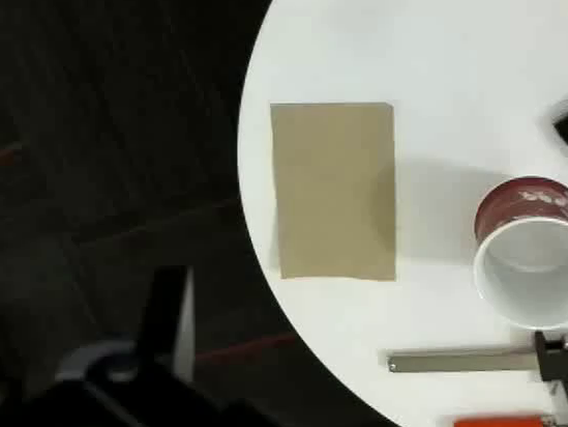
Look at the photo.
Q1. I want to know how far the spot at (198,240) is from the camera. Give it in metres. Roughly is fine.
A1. 1.57

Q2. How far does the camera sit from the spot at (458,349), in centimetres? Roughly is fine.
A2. 72

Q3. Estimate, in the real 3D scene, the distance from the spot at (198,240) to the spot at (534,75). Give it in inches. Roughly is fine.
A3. 41

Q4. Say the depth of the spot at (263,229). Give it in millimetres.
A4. 707

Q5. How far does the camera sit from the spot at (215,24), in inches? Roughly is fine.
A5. 54

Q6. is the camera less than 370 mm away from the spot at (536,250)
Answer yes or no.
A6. No

